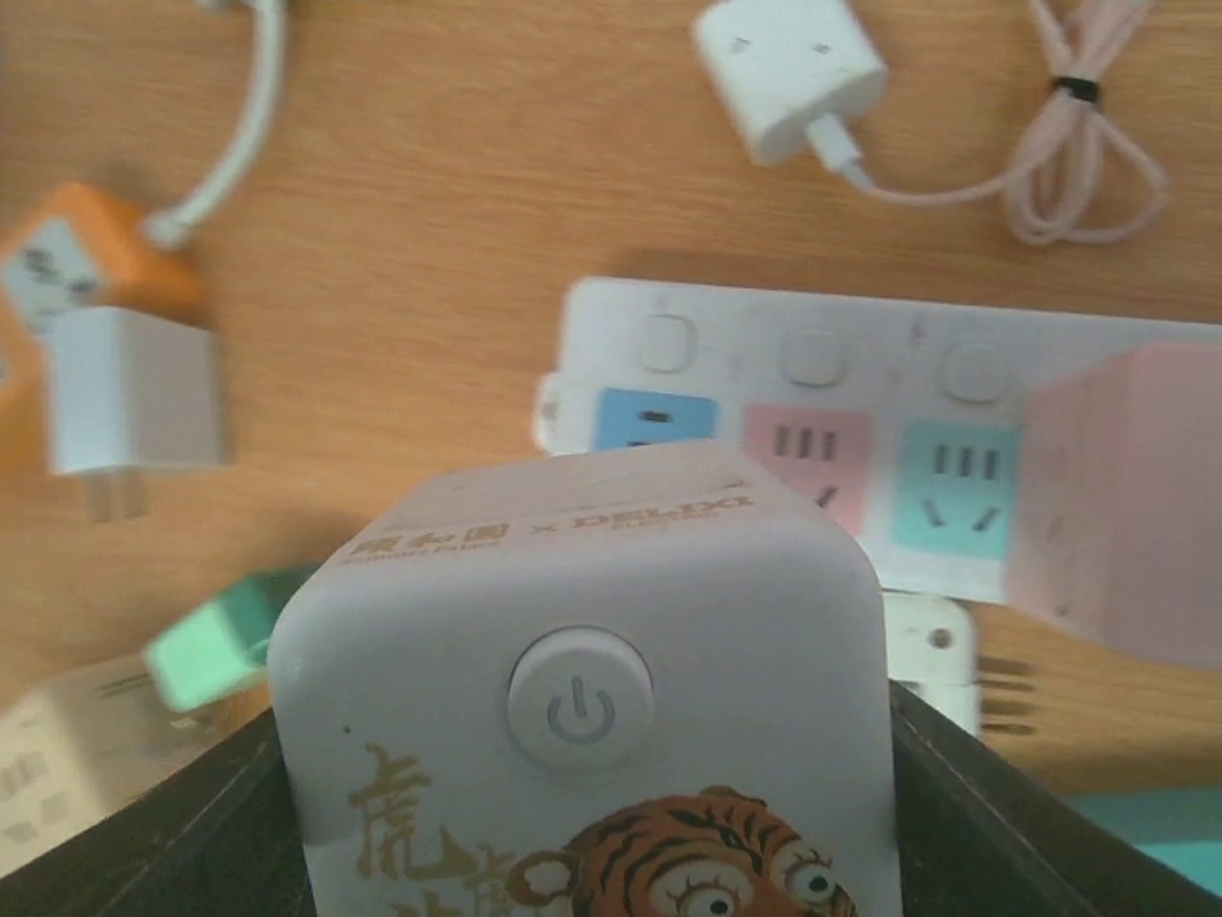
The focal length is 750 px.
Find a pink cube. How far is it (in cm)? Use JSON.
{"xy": [1117, 520], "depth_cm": 13.6}
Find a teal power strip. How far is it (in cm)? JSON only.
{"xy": [1173, 826], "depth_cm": 19.2}
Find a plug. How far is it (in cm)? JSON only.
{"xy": [134, 400], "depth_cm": 23.3}
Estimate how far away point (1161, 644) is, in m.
0.13
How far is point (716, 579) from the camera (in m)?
0.06
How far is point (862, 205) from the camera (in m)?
0.23
